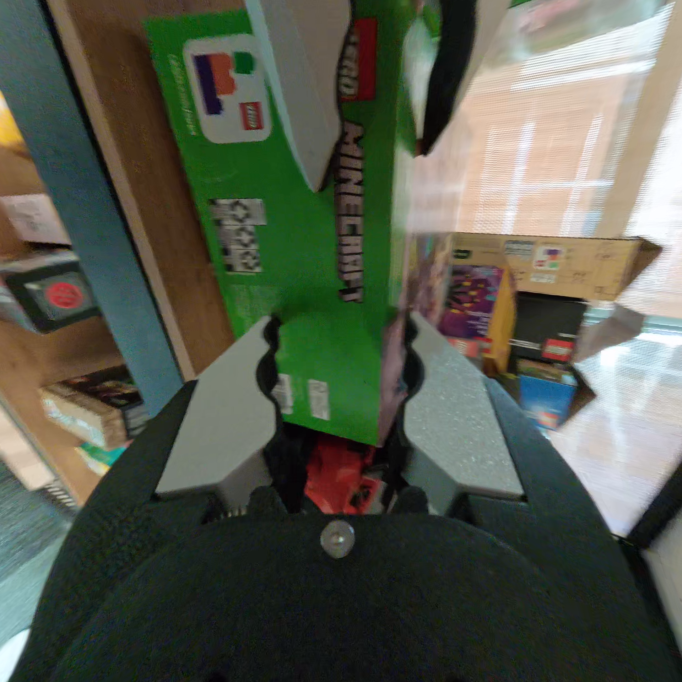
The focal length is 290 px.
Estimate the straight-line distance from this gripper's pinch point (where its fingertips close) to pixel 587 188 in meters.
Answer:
0.624

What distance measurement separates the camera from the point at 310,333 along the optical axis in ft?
0.482

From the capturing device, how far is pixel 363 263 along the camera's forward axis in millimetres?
123

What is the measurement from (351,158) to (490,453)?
0.348 ft

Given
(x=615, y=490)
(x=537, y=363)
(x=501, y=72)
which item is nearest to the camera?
(x=537, y=363)

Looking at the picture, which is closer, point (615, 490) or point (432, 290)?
point (432, 290)

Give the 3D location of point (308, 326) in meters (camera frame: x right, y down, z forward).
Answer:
(-0.017, -0.007, 0.146)

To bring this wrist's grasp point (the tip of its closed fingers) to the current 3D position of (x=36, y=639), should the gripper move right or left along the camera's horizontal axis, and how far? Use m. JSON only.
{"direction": "left", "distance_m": 0.045}

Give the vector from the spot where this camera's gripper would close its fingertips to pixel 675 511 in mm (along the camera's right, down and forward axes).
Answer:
(741, 392, 482)

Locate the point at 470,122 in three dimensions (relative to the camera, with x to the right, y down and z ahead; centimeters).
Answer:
(24.2, -40.8, 53.5)

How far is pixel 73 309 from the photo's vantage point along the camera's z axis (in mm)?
360

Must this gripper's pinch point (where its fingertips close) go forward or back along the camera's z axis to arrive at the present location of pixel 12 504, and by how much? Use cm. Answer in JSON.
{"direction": "forward", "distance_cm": 82.9}

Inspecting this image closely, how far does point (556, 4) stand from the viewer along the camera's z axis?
0.303 meters

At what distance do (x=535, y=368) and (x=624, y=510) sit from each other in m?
0.645

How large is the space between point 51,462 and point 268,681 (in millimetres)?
730

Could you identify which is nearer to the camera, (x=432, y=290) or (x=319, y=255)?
(x=319, y=255)

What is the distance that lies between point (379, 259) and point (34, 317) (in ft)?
1.390

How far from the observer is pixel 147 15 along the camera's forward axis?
105 mm

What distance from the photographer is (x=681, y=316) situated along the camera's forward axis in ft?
1.763

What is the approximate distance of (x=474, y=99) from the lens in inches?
20.34

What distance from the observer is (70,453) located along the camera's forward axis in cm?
54.3

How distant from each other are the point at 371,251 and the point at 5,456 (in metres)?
1.345

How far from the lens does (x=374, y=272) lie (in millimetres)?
124

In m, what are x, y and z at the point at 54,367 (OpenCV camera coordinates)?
(-0.500, 0.046, 0.499)

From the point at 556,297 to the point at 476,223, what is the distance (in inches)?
11.31

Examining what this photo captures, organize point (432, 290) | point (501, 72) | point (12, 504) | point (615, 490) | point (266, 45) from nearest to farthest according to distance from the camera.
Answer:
point (266, 45)
point (432, 290)
point (501, 72)
point (615, 490)
point (12, 504)

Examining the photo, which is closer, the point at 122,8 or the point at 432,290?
the point at 122,8
